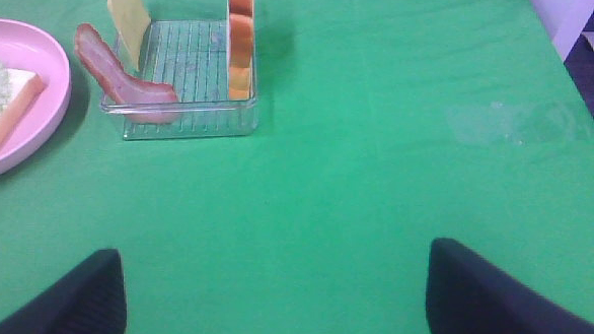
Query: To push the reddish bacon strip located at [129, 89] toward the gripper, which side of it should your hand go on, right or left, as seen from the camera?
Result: left
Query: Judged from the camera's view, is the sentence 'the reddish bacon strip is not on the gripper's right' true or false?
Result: true
